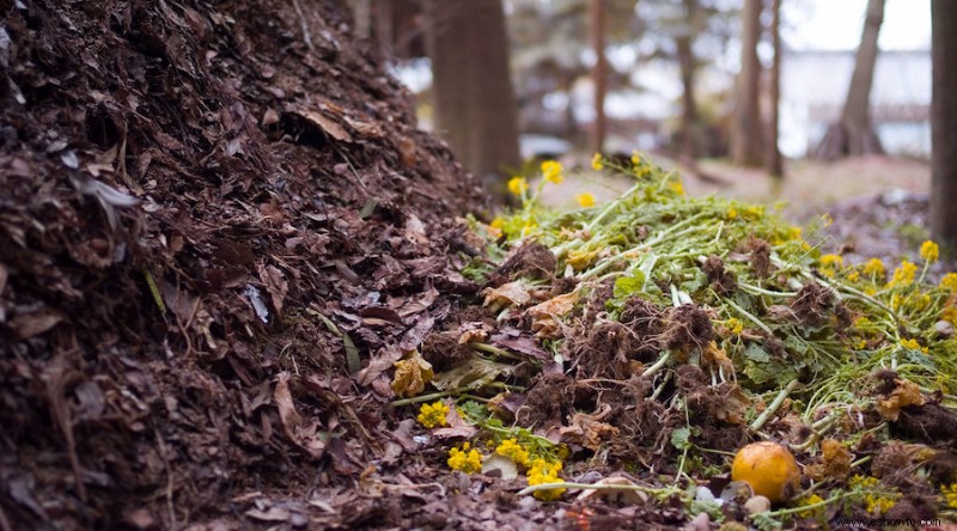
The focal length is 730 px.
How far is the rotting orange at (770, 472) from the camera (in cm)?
209.2
